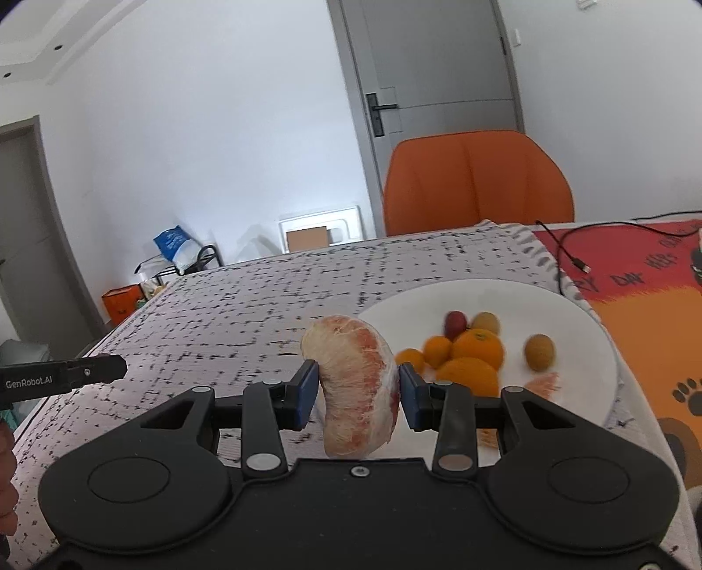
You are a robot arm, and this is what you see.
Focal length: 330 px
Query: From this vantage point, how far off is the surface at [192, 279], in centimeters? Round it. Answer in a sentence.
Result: Seen from the camera, the surface at [192, 279] lies at a depth of 59 centimeters.
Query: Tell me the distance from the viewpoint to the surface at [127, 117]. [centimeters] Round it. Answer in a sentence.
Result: The surface at [127, 117] lies at roughly 155 centimeters from the camera.
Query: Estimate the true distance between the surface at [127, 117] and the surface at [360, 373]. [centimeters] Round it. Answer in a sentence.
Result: The actual distance between the surface at [127, 117] and the surface at [360, 373] is close to 244 centimeters.
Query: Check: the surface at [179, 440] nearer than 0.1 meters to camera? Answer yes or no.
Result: yes
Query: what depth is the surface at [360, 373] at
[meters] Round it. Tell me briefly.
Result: The surface at [360, 373] is at a depth of 0.12 meters.
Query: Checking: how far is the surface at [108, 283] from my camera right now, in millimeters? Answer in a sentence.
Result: In this image, the depth of the surface at [108, 283] is roughly 2167 millimeters.
